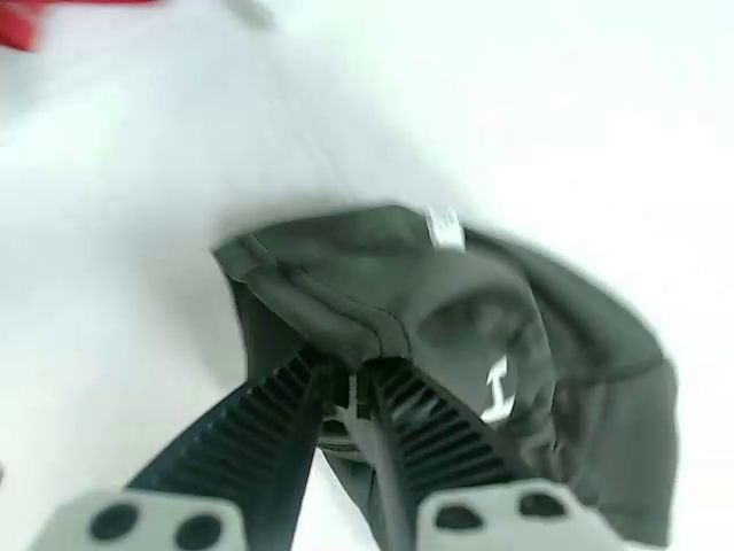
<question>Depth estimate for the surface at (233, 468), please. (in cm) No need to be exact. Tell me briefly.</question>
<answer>Close to 9 centimetres.</answer>
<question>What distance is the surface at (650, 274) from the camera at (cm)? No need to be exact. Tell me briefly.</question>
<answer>It's about 28 centimetres away.</answer>
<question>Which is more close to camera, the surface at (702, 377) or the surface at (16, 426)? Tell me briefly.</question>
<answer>It looks like the surface at (16, 426) is nearer.</answer>
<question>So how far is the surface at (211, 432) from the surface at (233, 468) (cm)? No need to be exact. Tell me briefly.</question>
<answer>~1 centimetre</answer>
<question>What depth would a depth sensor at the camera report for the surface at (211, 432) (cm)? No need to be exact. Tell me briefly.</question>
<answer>Maybe 9 centimetres.</answer>
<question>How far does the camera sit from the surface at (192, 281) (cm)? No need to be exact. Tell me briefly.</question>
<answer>About 25 centimetres from the camera.</answer>
